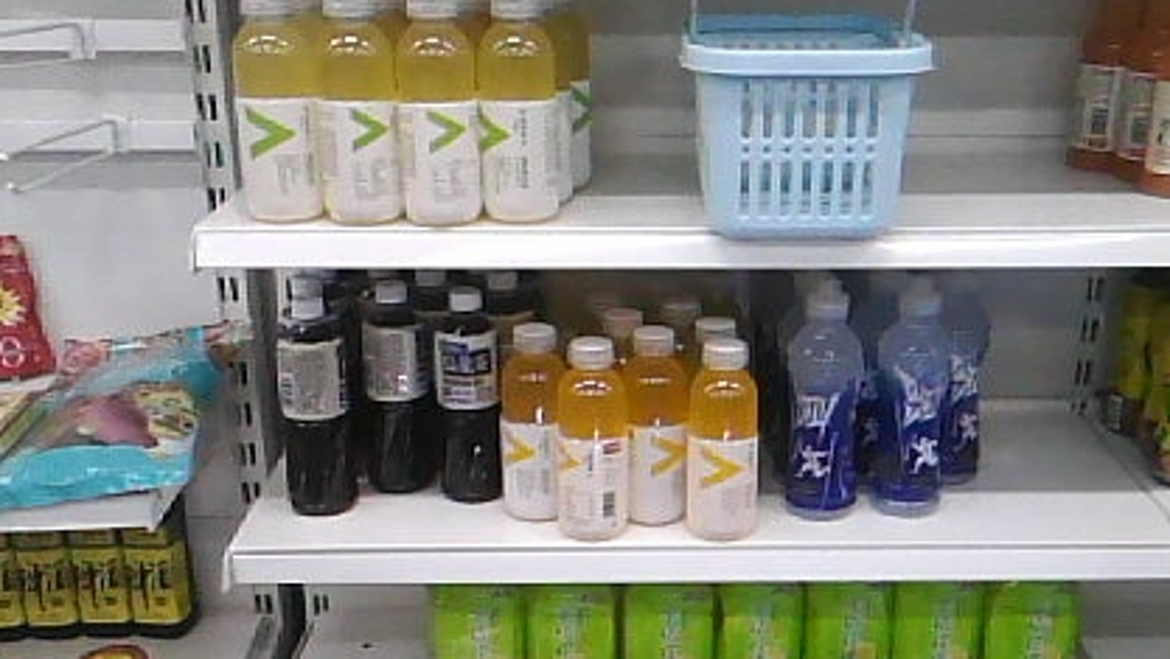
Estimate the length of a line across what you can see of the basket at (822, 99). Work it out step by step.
Actual span: about 17.4 cm
Edges: (694, 99), (913, 99)
Span in pixels = 913 - 694 = 219 px
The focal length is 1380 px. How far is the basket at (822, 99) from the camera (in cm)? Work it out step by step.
Distance = focal length * actual span / span in pixels = 1380 * 17.4 / 219 = 109.6 cm
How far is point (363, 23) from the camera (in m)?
1.116
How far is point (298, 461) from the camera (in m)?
1.315
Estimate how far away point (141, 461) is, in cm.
122.6
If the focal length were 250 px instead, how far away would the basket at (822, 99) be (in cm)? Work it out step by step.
Distance = focal length * actual span / span in pixels = 250 * 17.4 / 219 = 19.9 cm
